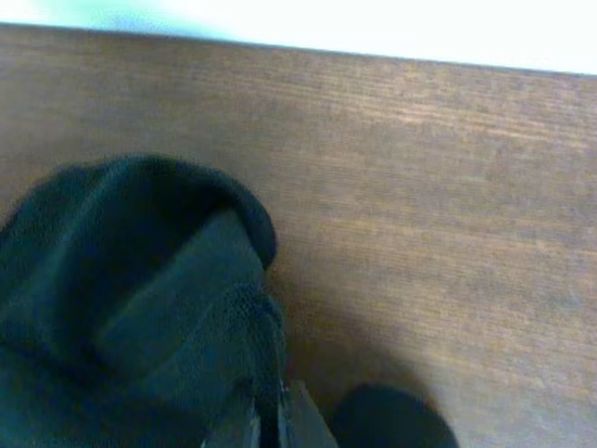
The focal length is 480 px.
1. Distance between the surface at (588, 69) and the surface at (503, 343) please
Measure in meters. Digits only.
0.13
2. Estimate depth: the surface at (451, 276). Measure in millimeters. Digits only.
228
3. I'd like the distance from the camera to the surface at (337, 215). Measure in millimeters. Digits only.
242
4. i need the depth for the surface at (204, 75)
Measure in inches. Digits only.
11
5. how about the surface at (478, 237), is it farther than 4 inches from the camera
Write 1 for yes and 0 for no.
1
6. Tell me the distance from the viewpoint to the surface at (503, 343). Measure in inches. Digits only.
9
